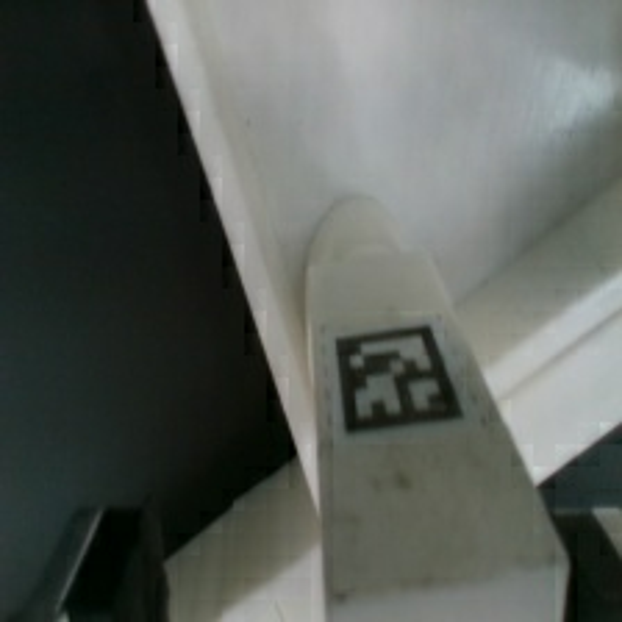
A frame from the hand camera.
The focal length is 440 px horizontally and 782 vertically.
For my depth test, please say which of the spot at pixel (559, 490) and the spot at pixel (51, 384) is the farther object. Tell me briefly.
Probably the spot at pixel (559, 490).
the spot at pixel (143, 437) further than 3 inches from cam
yes
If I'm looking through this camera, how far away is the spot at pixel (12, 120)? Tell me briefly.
The camera is 5.0 inches from the spot at pixel (12, 120).
